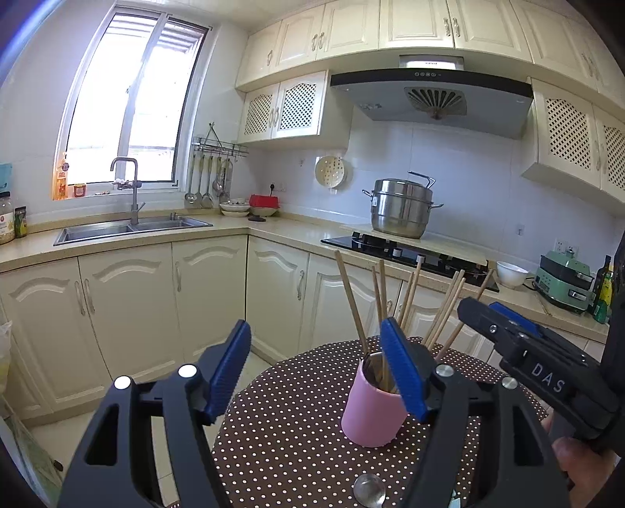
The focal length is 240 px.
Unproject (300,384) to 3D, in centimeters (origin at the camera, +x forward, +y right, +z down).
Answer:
(34.0, -2.2, 19.4)

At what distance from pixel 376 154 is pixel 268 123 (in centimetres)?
70.8

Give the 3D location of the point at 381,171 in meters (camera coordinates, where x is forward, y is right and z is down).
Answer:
(1.285, 0.384, -0.511)

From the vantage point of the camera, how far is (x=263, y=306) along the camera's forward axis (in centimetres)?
121.2

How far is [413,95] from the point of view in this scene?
839 millimetres

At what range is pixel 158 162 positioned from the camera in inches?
46.58

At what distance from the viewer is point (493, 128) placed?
813 mm

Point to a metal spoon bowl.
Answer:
(369, 491)

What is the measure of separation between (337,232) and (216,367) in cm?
126.0

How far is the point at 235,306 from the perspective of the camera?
1222mm

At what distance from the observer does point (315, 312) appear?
1.038 metres

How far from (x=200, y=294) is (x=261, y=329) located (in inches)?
15.86

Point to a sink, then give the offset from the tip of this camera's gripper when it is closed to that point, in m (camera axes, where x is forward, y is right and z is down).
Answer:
(129, 226), offset (0.744, -0.872, -0.194)

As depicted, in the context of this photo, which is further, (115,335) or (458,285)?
(115,335)

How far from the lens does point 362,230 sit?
1003 millimetres

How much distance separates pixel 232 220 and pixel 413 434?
4.263ft

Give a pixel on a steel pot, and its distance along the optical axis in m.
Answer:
(400,209), 0.950 m

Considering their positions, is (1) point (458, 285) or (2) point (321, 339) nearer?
(1) point (458, 285)

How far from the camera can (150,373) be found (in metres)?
0.831

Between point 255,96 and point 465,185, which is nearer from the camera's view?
point 465,185
